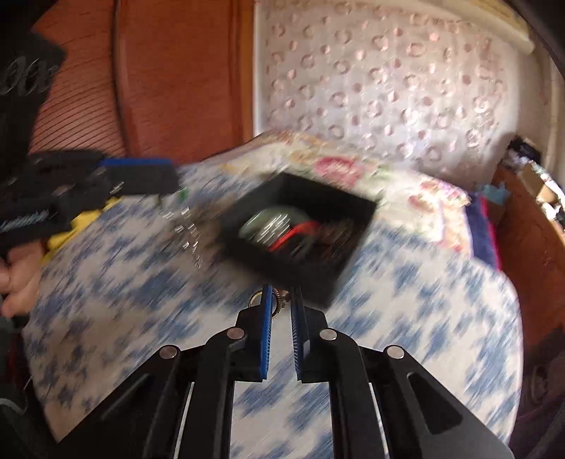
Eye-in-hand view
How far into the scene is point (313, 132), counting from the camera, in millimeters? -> 1954
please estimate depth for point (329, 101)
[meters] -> 1.673
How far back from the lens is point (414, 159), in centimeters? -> 161.1
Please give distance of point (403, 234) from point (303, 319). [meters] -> 0.239
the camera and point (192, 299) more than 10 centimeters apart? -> yep
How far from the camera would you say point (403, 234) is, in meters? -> 0.264
